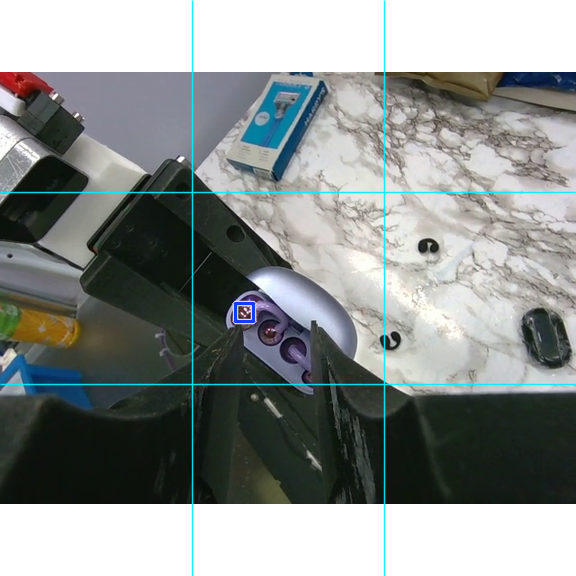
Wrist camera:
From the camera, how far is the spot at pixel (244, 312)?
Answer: 0.18 m
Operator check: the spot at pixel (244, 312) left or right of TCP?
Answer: left
